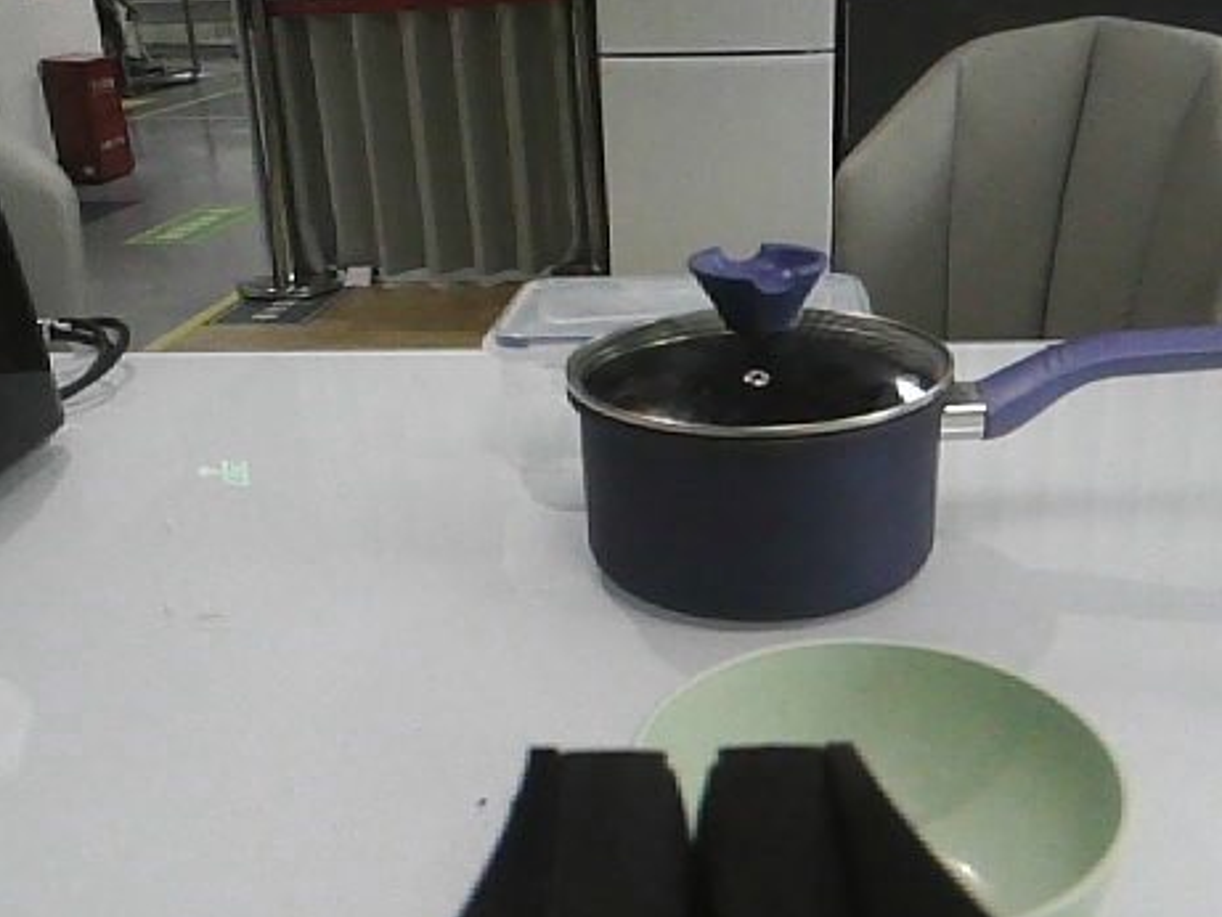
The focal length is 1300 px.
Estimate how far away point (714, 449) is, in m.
0.514
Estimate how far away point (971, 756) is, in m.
0.410
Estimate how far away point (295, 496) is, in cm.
69.7
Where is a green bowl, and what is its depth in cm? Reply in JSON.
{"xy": [990, 767], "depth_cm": 40.5}
